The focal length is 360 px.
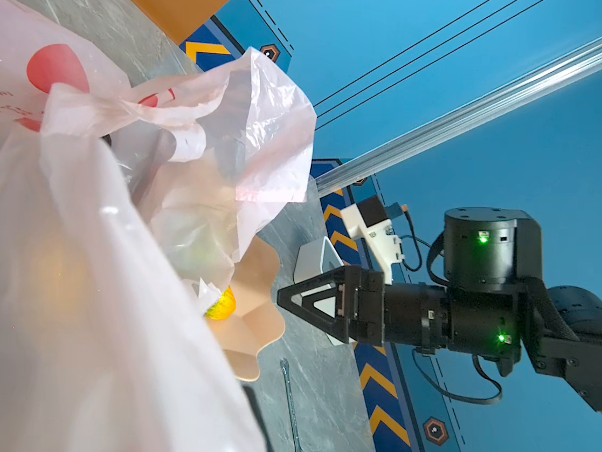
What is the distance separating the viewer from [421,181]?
1.005 meters

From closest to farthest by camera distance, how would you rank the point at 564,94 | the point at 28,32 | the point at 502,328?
the point at 28,32
the point at 502,328
the point at 564,94

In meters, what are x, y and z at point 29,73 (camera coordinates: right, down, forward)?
(-0.216, -0.114, 0.249)

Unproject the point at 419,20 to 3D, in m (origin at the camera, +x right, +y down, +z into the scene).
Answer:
(0.227, -0.382, 0.746)

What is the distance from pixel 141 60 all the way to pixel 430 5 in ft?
1.822

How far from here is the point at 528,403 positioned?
77.4 centimetres

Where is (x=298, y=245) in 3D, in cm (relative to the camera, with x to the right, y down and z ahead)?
(-1.3, 3.8, 80.0)

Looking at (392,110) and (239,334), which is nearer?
(239,334)

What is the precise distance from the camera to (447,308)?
1.222 ft

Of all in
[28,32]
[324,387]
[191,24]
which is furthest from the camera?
[324,387]

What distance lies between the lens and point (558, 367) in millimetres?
333

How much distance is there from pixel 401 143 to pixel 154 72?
69.7 cm

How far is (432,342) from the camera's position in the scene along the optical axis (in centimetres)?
37.5

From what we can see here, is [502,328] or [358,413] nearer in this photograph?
[502,328]

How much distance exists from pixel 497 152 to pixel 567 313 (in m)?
0.680

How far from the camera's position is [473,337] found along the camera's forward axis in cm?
36.3

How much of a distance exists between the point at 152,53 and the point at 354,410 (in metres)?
0.732

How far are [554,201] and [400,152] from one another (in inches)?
13.29

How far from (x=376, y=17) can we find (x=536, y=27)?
350 mm

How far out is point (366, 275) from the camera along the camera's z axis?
370 millimetres

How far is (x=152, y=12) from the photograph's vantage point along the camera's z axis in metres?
0.587

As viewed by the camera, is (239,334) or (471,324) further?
(239,334)

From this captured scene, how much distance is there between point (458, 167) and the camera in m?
0.975
